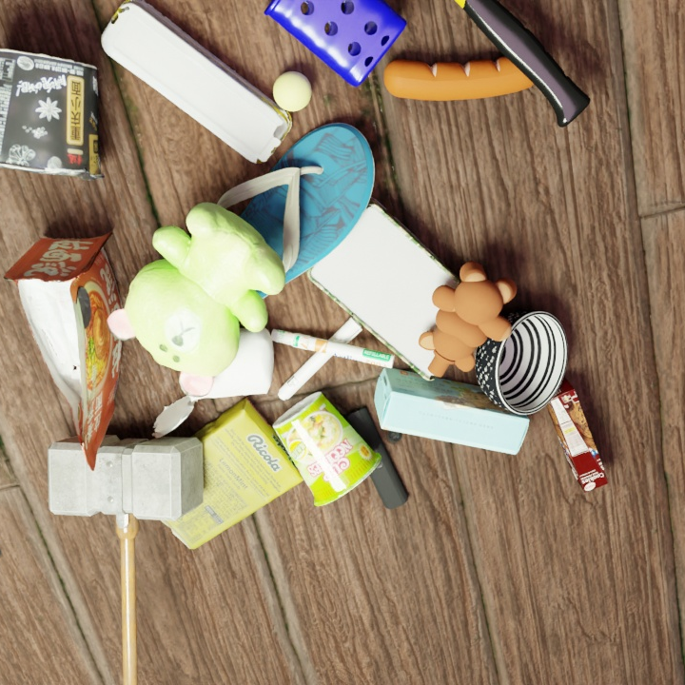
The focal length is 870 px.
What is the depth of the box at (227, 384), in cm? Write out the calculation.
Opposite edges: (153, 425), (272, 376)
True size: about 14.9 cm
Size in the image = sqrt((272 - 153)^2 + (425 - 376)^2) = 129 px
Depth = focal length * true size / size in the image = 870 * 14.9 / 129 = 100.5 cm
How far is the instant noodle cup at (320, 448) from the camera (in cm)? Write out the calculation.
Opposite edges: (291, 407), (353, 488)
True size: about 12.1 cm
Size in the image = sqrt((353 - 291)^2 + (488 - 407)^2) = 102 px
Depth = focal length * true size / size in the image = 870 * 12.1 / 102 = 103.2 cm
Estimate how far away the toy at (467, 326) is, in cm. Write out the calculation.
Opposite edges: (467, 262), (467, 372)
True size: about 12.2 cm
Size in the image = 372 - 262 = 110 px
Depth = focal length * true size / size in the image = 870 * 12.2 / 110 = 96.5 cm
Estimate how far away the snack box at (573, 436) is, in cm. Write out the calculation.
Opposite edges: (562, 384), (601, 487)
True size: about 13.6 cm
Size in the image = sqrt((601 - 562)^2 + (487 - 384)^2) = 110 px
Depth = focal length * true size / size in the image = 870 * 13.6 / 110 = 107.6 cm
